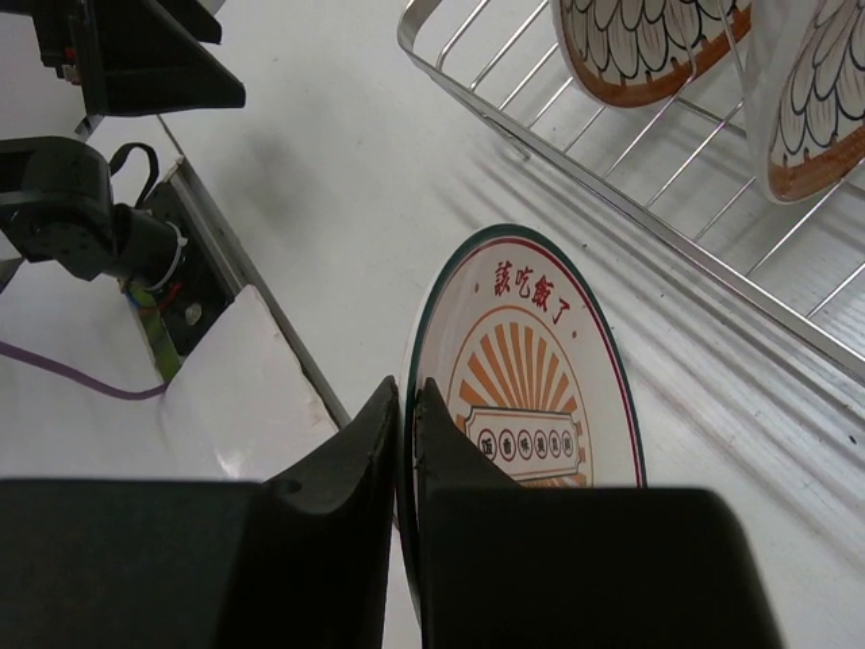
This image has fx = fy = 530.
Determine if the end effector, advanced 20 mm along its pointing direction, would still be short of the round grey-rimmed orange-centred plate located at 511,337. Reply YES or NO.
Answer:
YES
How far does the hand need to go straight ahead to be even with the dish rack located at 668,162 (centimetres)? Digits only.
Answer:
17.3
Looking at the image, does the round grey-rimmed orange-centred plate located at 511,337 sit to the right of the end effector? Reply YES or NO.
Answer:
YES
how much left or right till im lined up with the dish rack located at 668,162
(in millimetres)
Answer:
134 to the right
